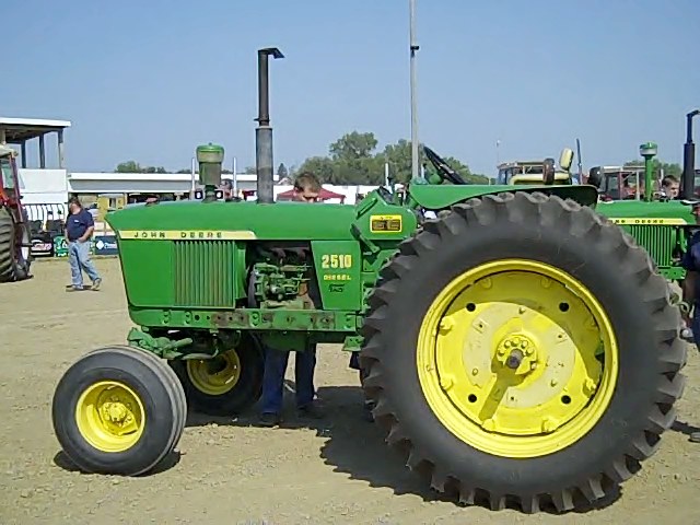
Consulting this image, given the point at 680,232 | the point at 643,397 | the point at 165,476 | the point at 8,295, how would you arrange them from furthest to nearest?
the point at 8,295 > the point at 680,232 > the point at 165,476 > the point at 643,397

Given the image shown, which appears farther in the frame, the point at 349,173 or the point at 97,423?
the point at 349,173

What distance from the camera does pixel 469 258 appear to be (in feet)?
13.6

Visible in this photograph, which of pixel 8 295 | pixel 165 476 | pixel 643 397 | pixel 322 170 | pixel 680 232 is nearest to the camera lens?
pixel 643 397

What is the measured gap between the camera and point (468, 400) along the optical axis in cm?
433

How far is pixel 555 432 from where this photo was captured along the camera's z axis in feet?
13.6

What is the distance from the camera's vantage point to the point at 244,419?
19.8ft

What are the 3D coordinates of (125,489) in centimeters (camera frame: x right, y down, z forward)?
(-119, 120, 453)

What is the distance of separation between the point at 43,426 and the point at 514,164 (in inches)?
481

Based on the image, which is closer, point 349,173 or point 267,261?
point 267,261

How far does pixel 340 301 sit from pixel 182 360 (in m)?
1.33

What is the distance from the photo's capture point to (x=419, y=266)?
163 inches

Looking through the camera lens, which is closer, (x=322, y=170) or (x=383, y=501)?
(x=383, y=501)

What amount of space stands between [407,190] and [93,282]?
35.6 feet

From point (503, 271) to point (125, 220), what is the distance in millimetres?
2561

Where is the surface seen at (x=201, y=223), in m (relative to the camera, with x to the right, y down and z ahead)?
(-0.93, -0.24, 5.37)

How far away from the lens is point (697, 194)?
14.5m

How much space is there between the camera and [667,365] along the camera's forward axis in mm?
3904

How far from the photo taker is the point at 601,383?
411cm

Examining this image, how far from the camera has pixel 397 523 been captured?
3998 millimetres

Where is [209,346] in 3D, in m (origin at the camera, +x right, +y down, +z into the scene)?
(-0.92, 0.55, 5.59)

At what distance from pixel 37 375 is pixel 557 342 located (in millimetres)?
5082

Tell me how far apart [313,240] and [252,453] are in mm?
1351
